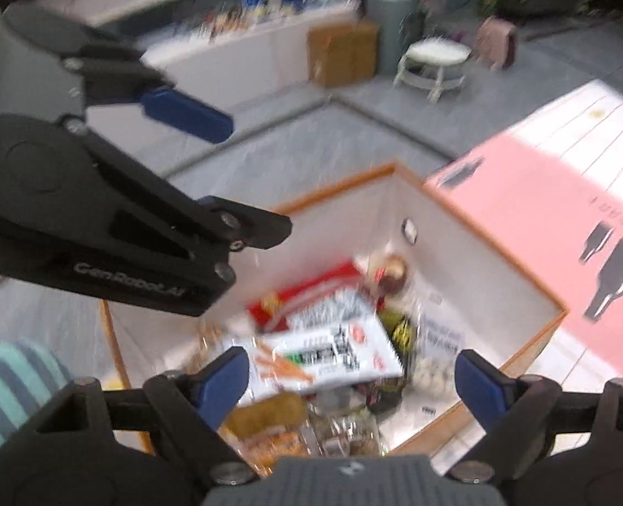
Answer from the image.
(1) Is the stool seen at (x=436, y=59) farther from the camera than the noodle-stick packet seen at (x=326, y=354)? Write 1 for yes and 0 for no.
Solution: 1
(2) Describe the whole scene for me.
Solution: An open box with a white inside and brownish edges holds several colourful packets, with black gripper parts with blue pads around it. To the right is a pink mat with dark bottle-like shapes on a white slatted surface. Behind it are a grey floor, a brown box and a small white stool.
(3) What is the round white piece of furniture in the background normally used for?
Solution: Sitting on
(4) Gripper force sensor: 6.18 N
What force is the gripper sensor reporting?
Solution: 6.18 N
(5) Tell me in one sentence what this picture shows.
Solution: Black gripper parts are seen over an open box holding a mix of small packaged items.
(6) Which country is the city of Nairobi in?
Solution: Nairobi is in Kenya.
